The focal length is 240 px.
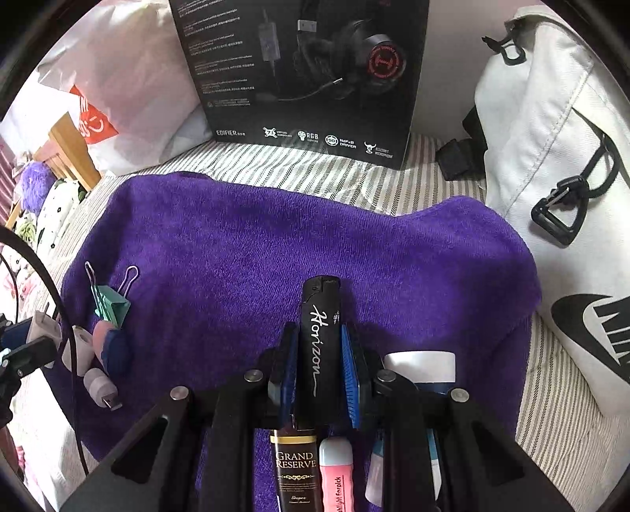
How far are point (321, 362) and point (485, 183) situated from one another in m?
0.22

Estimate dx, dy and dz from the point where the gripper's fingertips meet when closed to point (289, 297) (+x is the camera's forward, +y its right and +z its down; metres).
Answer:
(0.011, -0.019, -0.019)

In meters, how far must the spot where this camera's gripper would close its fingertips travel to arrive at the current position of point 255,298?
0.05

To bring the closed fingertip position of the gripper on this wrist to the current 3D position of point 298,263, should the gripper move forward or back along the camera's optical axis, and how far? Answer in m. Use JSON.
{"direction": "forward", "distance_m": 0.019}

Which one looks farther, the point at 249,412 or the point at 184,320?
the point at 184,320

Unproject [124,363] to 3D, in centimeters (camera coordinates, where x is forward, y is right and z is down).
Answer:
(11.6, -13.4, 6.5)

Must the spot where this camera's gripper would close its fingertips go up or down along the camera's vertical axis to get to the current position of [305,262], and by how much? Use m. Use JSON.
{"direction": "up", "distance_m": 0.040}

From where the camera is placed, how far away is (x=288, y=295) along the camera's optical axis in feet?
0.46

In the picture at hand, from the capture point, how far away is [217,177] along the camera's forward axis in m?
0.21

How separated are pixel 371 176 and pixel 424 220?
8.8cm

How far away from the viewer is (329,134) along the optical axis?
0.618 ft

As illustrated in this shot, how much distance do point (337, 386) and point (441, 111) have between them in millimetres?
273

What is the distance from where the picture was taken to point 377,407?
0.226ft

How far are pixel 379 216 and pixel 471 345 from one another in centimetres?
9.1

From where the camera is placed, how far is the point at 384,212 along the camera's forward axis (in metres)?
0.17

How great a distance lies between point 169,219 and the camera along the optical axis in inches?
6.66

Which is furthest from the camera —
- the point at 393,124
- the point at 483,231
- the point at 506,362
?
the point at 393,124

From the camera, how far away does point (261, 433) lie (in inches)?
4.12

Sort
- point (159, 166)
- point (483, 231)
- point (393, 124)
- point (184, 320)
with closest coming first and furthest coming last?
point (483, 231) → point (184, 320) → point (393, 124) → point (159, 166)

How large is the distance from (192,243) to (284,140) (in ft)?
0.43

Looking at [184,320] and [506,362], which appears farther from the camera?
[184,320]

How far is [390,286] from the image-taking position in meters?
0.14

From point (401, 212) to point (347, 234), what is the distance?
0.07m

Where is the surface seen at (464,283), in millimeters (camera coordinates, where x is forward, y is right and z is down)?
(118, 81, 9)

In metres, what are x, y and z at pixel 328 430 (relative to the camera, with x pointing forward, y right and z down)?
(0.101, 0.004, 0.080)

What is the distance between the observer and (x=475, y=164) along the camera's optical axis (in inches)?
6.87
